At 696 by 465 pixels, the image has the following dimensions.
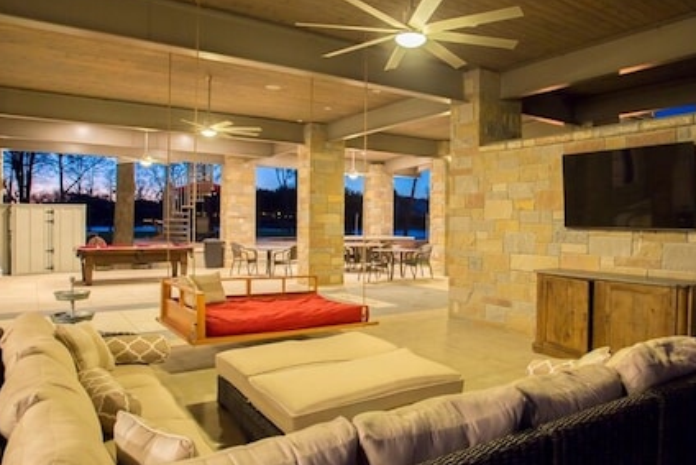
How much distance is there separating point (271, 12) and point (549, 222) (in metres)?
3.59

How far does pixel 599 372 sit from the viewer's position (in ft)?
6.63

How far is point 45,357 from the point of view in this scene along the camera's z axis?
7.09 ft

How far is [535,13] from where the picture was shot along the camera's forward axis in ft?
15.9

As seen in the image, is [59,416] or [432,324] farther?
[432,324]

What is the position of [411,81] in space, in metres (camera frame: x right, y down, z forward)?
(0.76, -1.79, 6.25)

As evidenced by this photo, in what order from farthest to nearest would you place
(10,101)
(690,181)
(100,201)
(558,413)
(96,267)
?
(100,201), (96,267), (10,101), (690,181), (558,413)

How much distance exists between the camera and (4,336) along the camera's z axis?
288cm

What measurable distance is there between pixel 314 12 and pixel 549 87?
116 inches

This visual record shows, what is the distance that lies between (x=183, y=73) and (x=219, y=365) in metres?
4.72

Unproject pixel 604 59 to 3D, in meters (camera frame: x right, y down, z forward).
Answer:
(2.78, -1.87, 5.53)

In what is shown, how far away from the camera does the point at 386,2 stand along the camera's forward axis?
4.67 metres

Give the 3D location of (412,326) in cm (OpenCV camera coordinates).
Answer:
(79, 111, 632)

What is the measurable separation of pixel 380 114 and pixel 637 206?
15.4 ft

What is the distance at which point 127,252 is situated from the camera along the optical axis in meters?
9.91

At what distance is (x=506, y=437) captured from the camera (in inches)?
62.9

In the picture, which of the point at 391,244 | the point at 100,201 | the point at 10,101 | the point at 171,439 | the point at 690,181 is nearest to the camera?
the point at 171,439

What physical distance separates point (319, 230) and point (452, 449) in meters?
8.49

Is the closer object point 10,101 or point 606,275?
point 606,275

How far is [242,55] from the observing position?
530 centimetres

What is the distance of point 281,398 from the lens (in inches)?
106

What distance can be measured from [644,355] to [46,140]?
35.5 ft

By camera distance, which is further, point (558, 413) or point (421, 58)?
point (421, 58)
